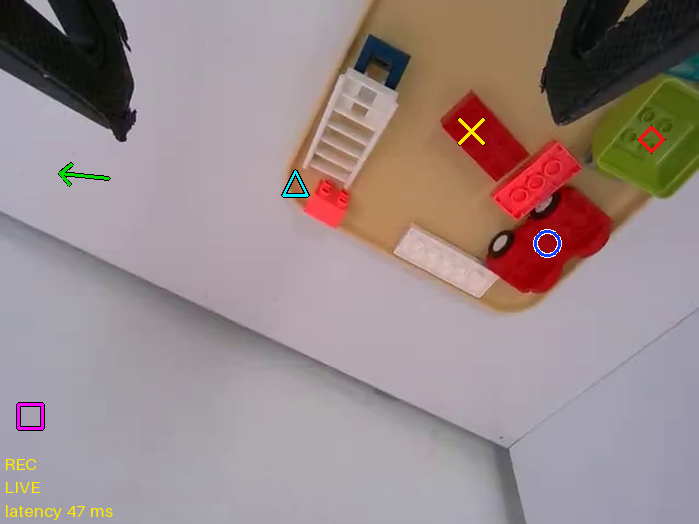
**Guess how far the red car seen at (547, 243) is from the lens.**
14.0 inches

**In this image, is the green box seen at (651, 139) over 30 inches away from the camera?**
no

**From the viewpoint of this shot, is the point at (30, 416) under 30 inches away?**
yes

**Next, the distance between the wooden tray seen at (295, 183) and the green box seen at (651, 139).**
10.9 inches

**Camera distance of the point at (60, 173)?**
16.0 inches

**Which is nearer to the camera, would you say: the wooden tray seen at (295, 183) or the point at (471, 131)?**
the point at (471, 131)

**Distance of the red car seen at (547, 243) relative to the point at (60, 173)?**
17.8 inches

